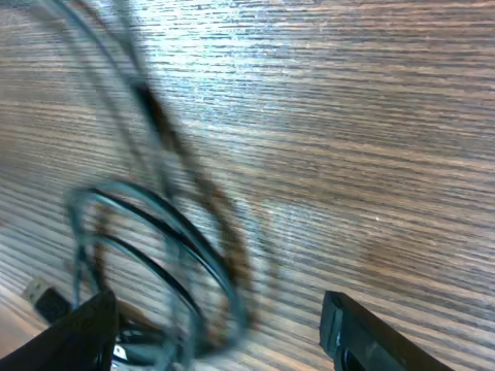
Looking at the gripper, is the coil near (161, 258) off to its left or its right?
Left.
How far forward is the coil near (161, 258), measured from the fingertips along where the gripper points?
47 millimeters.
